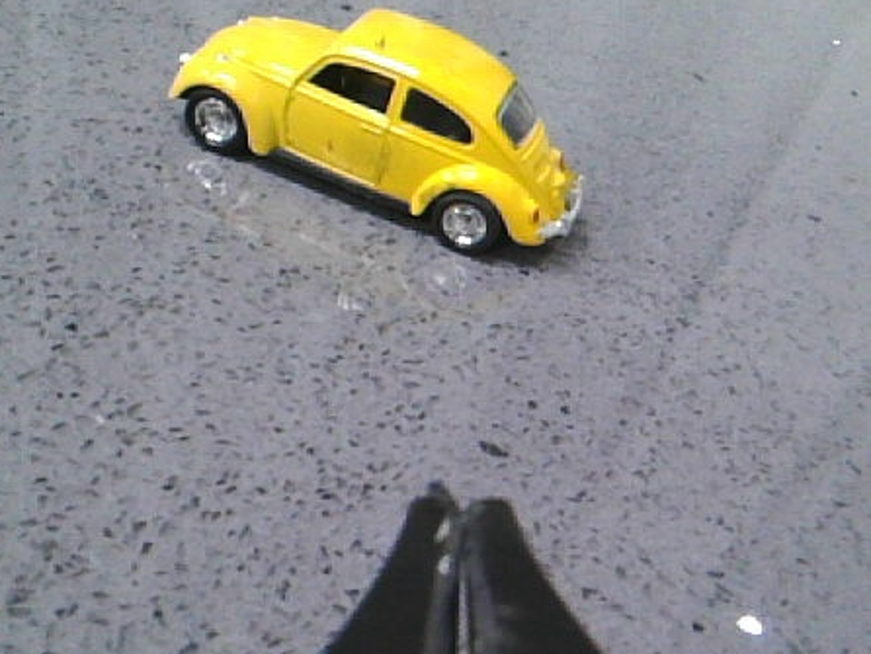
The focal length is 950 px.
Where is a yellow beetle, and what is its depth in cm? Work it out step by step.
Location: (391, 104)
Edges: (209, 40), (580, 192)
Size in the image = sqrt((580 - 209)^2 + (192 - 40)^2) = 401 px
Actual size: about 10.6 cm
Depth = focal length * actual size / size in the image = 950 * 10.6 / 401 = 25.1 cm
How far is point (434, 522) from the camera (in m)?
0.105
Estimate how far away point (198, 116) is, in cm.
25.2
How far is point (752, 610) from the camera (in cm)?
18.2
